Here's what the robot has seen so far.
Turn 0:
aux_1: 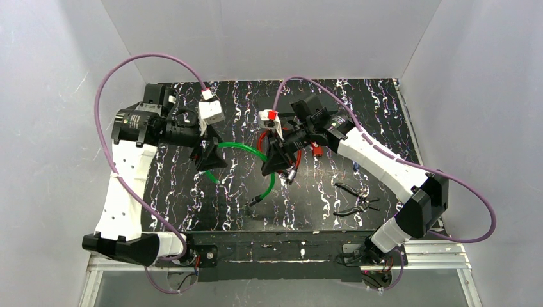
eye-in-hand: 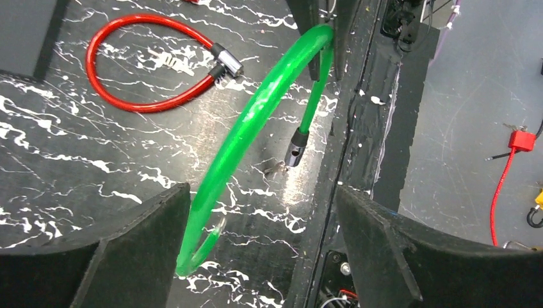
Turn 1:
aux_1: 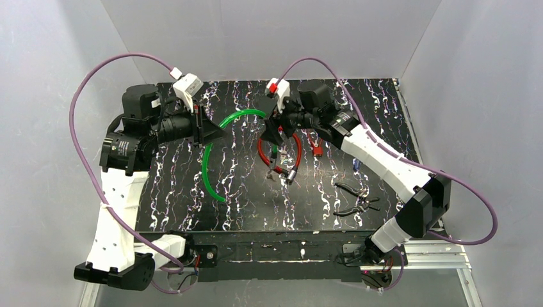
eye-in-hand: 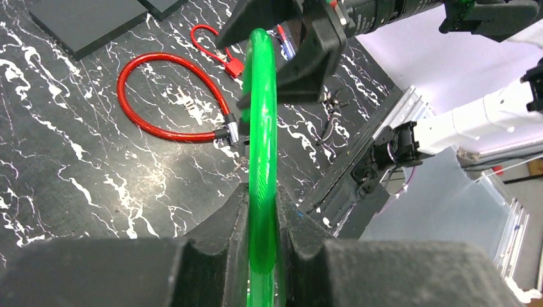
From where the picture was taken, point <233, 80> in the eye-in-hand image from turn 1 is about 23.3 inches away.
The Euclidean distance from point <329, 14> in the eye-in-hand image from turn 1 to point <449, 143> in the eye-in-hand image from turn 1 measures 17.8 inches.
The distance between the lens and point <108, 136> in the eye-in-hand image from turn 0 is 17.4 inches.
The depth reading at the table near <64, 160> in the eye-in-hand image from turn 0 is 16.9 inches.
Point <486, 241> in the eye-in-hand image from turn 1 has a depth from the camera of 30.8 inches.
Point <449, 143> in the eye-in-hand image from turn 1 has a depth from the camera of 20.3 inches.
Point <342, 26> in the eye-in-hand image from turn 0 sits 6.8 inches from the camera.
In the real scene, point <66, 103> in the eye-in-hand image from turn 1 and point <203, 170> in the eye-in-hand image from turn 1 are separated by 9.9 inches, point to point.
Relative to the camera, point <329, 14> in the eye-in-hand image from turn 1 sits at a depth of 7.4 inches.
